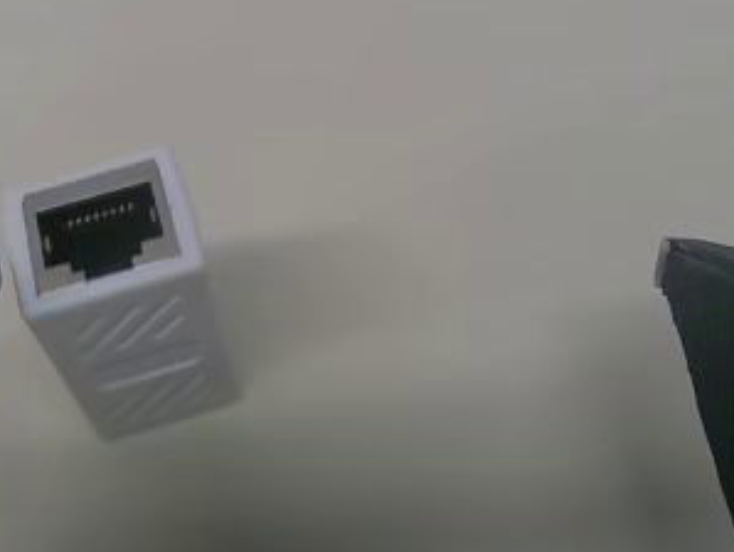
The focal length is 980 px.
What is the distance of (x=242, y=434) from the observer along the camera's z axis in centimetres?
12.3

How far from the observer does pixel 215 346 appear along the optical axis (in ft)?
0.37

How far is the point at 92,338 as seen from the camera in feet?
0.34

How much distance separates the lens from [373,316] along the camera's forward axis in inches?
5.12

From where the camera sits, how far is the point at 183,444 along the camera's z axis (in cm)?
12.2

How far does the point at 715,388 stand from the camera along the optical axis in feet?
0.32

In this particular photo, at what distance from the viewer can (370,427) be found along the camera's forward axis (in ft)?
0.40

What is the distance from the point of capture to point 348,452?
0.12m

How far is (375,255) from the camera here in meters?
0.13
